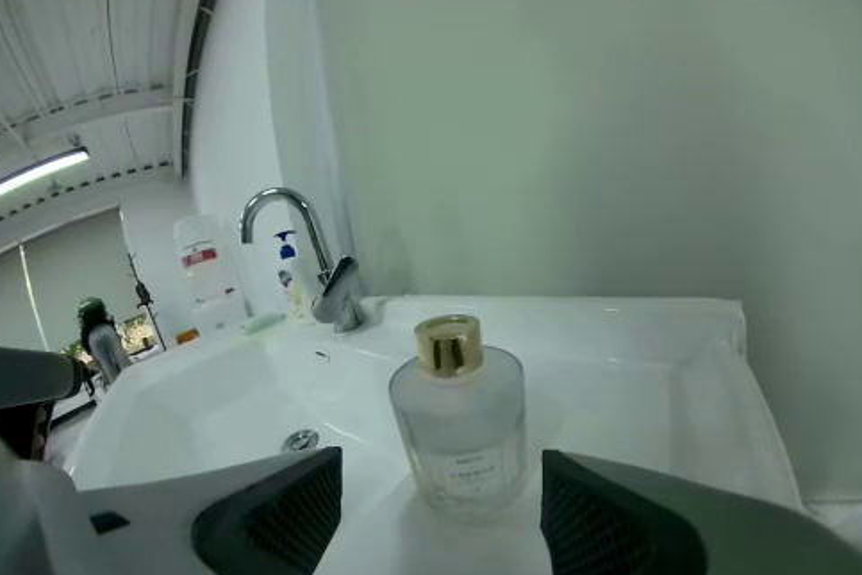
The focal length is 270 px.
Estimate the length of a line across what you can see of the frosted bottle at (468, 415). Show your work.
True span ≈ 5.8 cm
Edges: (395, 415), (525, 415)
Apparent span = 525 − 395 = 130 px
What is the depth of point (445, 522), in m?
0.13
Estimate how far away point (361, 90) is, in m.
0.50
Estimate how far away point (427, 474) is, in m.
0.12
